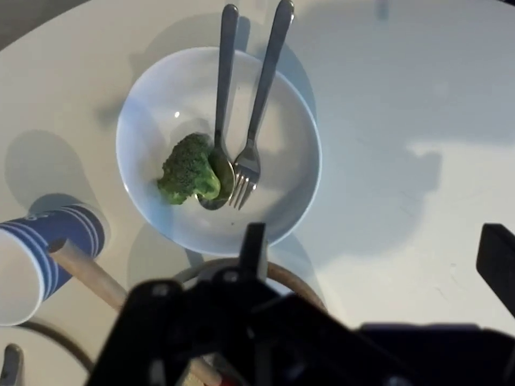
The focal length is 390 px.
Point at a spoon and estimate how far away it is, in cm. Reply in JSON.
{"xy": [221, 165], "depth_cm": 37.3}
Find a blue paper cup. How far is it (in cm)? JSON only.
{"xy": [7, 275], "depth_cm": 32.8}
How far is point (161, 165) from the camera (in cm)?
38.3
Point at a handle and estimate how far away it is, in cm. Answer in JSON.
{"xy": [284, 16], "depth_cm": 34.3}
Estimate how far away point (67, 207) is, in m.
0.41
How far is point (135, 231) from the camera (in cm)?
42.5
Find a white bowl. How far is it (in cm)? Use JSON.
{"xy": [169, 108], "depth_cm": 37.7}
